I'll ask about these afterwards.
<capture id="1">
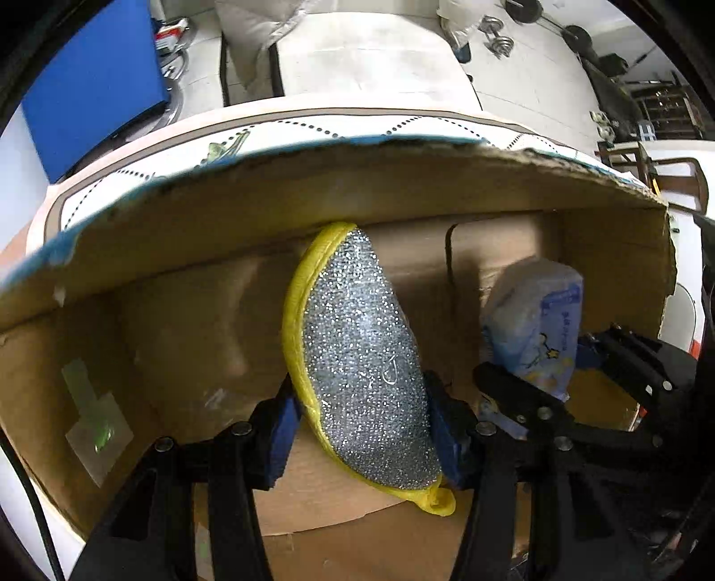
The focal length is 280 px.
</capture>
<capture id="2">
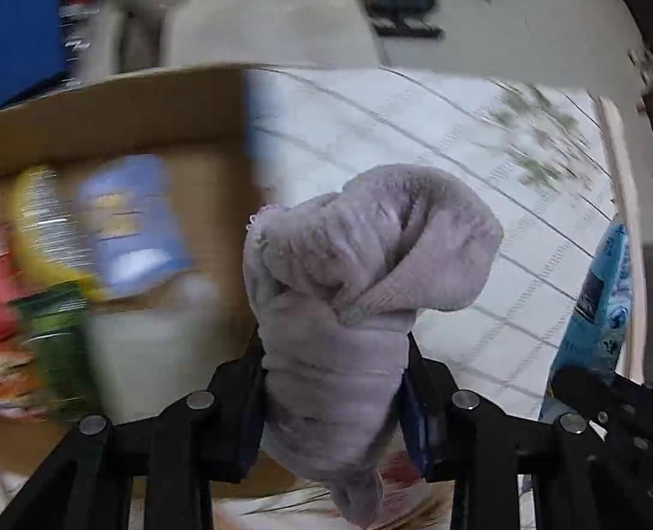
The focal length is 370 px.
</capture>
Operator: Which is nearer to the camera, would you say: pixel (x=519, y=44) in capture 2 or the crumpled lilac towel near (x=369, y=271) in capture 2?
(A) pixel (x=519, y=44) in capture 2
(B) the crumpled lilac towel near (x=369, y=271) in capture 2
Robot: (B) the crumpled lilac towel near (x=369, y=271) in capture 2
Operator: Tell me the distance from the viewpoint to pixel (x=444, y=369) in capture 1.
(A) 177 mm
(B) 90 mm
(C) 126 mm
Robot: (A) 177 mm
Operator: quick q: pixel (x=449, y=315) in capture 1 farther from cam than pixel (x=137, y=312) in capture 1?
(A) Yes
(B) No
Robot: (A) Yes
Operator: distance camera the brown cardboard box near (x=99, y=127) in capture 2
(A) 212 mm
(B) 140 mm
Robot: (A) 212 mm
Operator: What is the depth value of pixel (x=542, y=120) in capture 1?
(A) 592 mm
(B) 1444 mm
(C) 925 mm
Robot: (C) 925 mm
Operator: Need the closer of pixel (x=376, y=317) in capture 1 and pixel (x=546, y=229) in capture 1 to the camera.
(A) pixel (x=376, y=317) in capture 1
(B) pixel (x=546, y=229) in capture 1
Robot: (A) pixel (x=376, y=317) in capture 1
